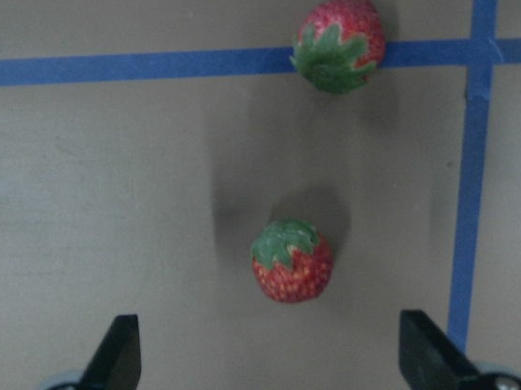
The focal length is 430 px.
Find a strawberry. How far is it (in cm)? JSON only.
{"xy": [339, 45], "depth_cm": 14.2}
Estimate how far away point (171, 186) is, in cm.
18.1
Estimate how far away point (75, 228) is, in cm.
18.4
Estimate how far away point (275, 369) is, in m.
0.20
